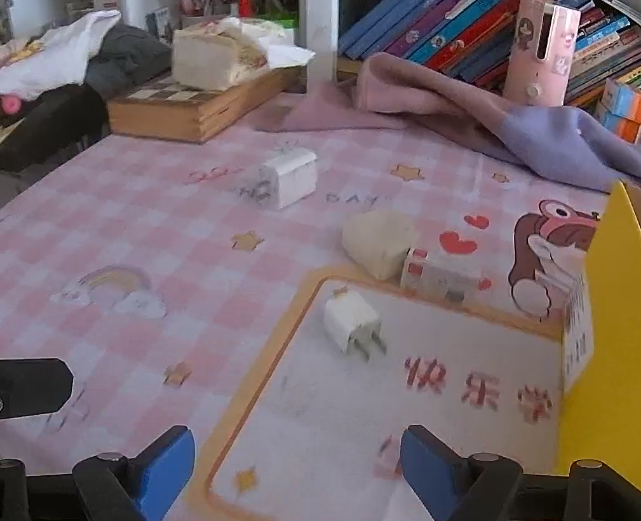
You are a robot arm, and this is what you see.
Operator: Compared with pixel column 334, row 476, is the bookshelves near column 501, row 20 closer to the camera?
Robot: no
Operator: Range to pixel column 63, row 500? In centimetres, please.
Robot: ~7.0 cm
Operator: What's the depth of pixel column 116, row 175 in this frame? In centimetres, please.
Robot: ~47.8 cm
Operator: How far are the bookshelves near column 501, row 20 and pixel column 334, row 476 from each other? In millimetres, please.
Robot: ~616 mm
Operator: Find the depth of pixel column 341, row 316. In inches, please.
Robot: ~11.3 in
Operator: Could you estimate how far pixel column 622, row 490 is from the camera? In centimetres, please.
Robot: ~6.9 cm
